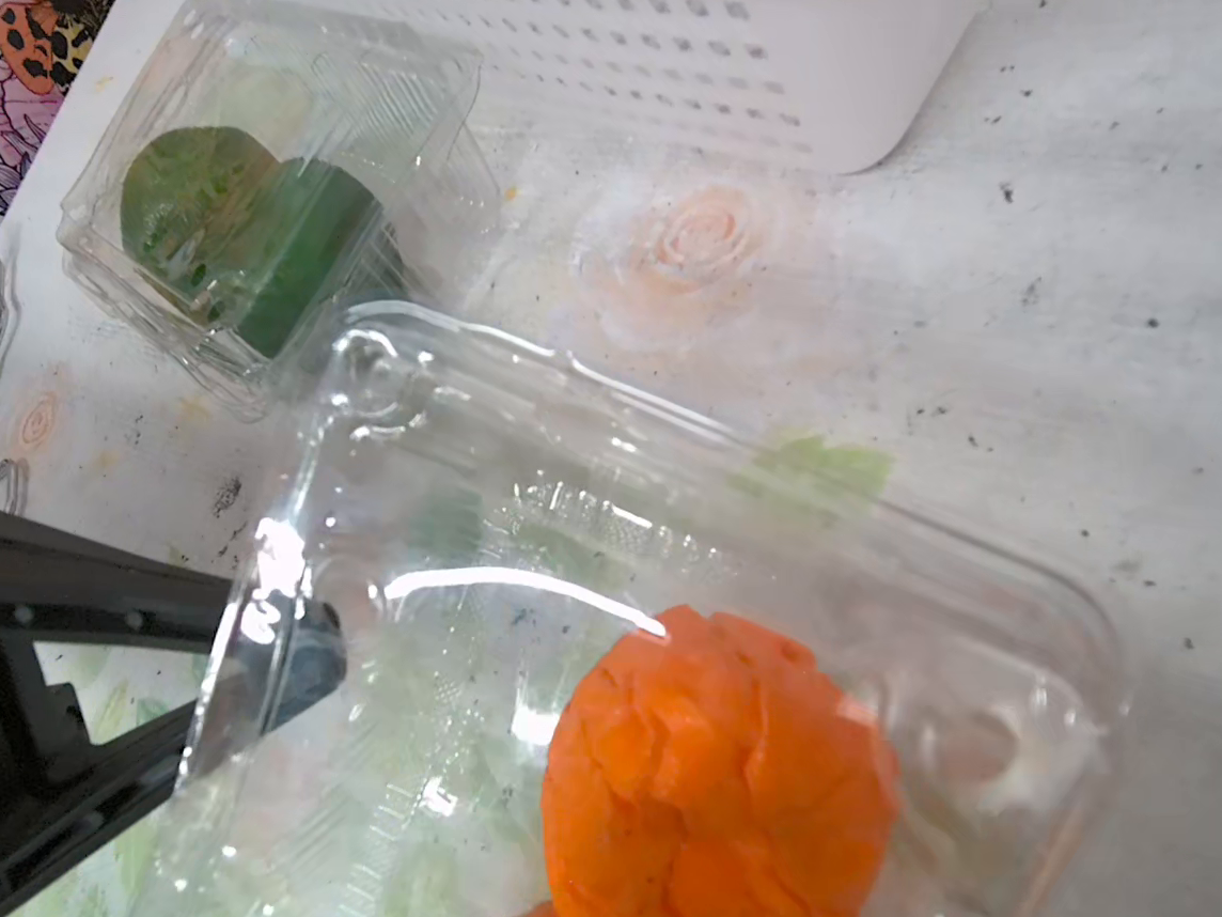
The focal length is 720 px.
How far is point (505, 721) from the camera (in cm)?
22.0
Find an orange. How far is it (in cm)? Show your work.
Location: (723, 773)
Endpoints: (549, 758), (882, 857)
Apparent span = √((882 − 549)² + (857 − 758)²) = 347 px
Actual span ≈ 6.3 cm
Distance from the camera = focal length × actual span / apparent span = 720 × 6.3 / 347 = 13.1 cm
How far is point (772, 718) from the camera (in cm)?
12.9
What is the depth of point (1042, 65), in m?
0.20
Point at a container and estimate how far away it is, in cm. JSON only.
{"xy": [502, 506], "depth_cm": 24.1}
